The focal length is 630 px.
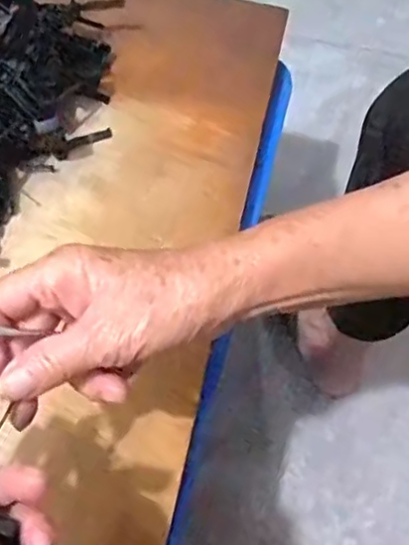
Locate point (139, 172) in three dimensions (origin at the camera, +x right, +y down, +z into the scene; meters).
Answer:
(-0.050, -0.079, 0.488)

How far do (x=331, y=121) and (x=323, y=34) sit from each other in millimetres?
153

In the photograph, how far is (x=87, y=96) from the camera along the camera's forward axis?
0.50m

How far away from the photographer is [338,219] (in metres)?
0.30

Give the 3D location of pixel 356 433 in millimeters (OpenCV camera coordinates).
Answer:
(169, 176, 716)

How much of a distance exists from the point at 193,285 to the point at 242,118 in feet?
0.84

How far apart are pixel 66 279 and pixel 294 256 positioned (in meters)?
0.11

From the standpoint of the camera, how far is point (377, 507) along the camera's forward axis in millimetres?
705

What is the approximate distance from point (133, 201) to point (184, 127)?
0.250 feet

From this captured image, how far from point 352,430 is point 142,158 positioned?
40.6 cm

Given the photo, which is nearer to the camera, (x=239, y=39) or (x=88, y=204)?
(x=88, y=204)

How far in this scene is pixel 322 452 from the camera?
71.4 centimetres

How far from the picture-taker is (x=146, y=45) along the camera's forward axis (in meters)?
0.52

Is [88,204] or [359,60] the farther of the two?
[359,60]

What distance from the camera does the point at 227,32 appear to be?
0.54 meters

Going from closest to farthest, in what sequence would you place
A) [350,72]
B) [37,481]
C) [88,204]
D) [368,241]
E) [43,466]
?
[37,481] → [368,241] → [43,466] → [88,204] → [350,72]

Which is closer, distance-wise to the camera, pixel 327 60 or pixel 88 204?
pixel 88 204

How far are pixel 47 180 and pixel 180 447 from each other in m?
0.22

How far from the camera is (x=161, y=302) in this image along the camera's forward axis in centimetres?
29.1

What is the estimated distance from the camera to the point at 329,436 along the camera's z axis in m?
0.72

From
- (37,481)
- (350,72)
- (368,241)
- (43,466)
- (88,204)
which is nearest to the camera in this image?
(37,481)

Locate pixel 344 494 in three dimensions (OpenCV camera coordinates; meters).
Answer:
(0.152, 0.239, 0.707)

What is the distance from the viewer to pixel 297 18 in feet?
3.09
